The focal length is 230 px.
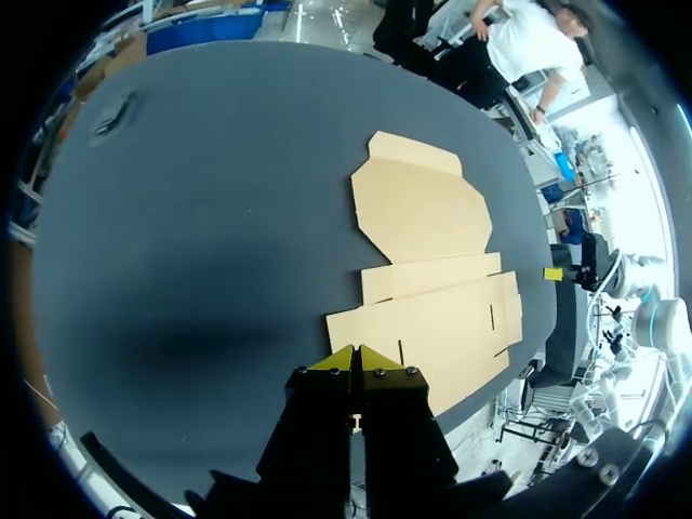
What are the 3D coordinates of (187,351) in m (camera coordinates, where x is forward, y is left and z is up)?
(0.155, 0.152, -0.077)

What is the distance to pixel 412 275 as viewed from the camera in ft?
0.874

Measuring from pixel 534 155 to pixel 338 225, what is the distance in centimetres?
357.4

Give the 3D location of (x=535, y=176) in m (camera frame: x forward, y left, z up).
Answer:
(2.302, -2.562, 1.290)

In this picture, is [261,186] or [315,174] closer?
[261,186]

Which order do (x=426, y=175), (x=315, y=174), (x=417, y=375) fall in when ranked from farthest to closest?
(x=426, y=175)
(x=315, y=174)
(x=417, y=375)

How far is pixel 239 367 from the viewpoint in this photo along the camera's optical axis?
0.571 ft

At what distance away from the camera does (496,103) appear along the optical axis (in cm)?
205.1

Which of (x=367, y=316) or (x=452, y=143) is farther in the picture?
(x=452, y=143)

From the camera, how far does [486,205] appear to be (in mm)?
369

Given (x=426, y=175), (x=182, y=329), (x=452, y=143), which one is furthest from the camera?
(x=452, y=143)

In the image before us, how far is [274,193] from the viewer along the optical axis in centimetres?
21.2

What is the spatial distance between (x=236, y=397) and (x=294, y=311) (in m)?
0.104

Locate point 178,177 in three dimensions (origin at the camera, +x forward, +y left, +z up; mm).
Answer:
(169, 182, 92)

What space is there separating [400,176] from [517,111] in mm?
1328

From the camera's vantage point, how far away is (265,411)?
17.5 cm

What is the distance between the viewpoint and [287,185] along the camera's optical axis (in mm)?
218

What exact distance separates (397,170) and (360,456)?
36.8 cm

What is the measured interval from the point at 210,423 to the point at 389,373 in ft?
0.661

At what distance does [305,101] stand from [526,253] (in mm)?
538

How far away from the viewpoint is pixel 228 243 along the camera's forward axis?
187mm

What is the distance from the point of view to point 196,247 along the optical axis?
0.566ft

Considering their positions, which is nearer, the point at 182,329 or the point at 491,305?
the point at 182,329
